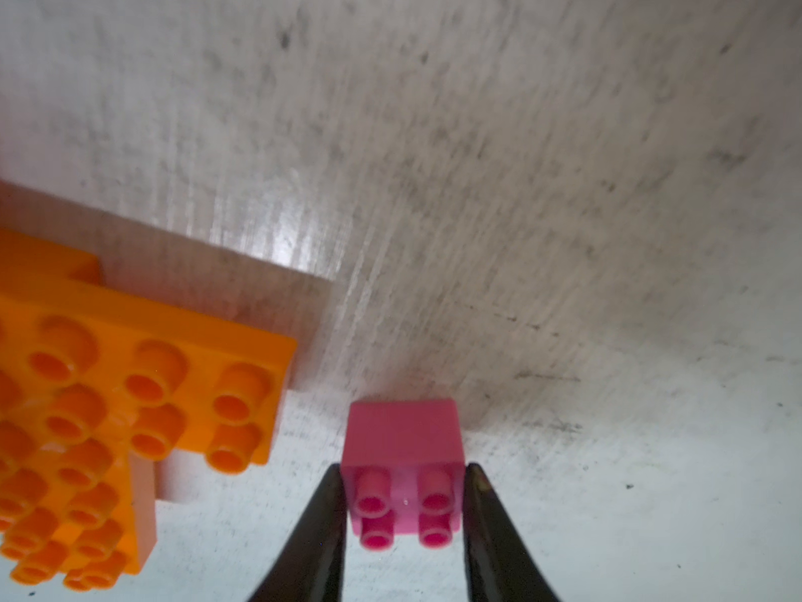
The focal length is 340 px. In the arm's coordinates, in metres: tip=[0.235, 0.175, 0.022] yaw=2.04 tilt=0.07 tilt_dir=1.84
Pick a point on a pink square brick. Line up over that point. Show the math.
Pink square brick: pixel (403, 443)
Spot straight below the gripper: (407, 487)
Gap right in the picture ≈ -0.001 m
Gap up in the picture ≈ 0.015 m
Picture right, in the arm's axes = (cos(yaw), sin(yaw)) = (cos(2.04), sin(2.04)) = (-0.452, 0.892)
Picture up, in the arm's axes = (-sin(yaw), cos(yaw)) = (-0.892, -0.452)
Move = gap right * picture right + gap up * picture up = -0.001 * (-0.452, 0.892) + 0.015 * (-0.892, -0.452) = (-0.013, -0.008) m
Goal = tip + move = (0.235, 0.175) + (-0.013, -0.008) = (0.222, 0.167) m
Length of the move = sqrt((-0.013)^2 + (-0.008)^2) = 0.015 m
Lined up before the move (within 0.02 m)? 0.015 < 0.02, so yes
